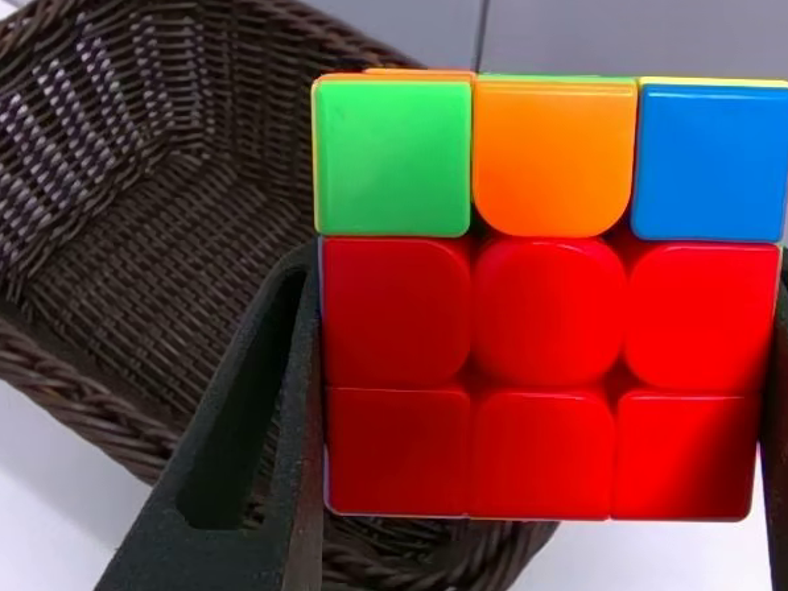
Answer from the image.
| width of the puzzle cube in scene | 60 millimeters |
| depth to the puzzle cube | 115 millimeters |
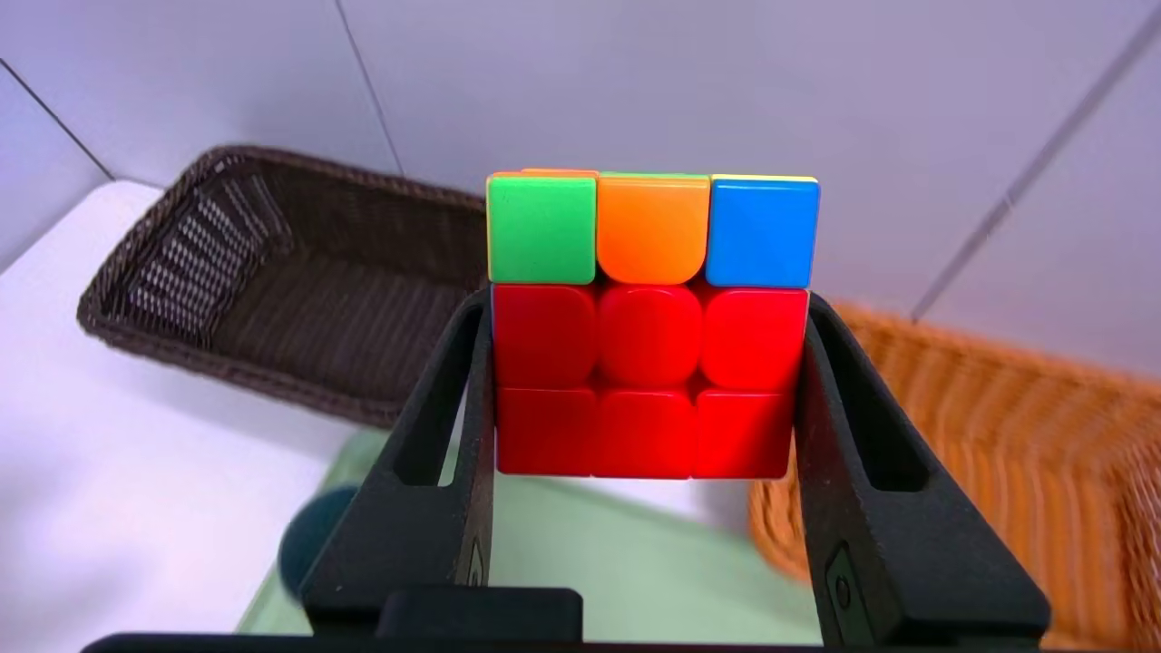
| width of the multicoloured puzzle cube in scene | 60 millimeters |
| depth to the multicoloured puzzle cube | 115 millimeters |
